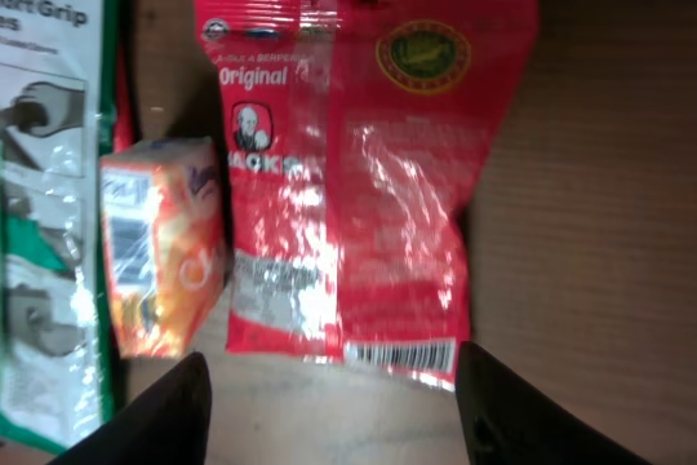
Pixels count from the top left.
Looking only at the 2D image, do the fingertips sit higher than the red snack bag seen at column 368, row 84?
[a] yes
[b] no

b

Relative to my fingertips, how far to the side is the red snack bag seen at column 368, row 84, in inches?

0.6 in to the right

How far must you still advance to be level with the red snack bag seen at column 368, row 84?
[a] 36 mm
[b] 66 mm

b

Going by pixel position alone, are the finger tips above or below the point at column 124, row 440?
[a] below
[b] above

b

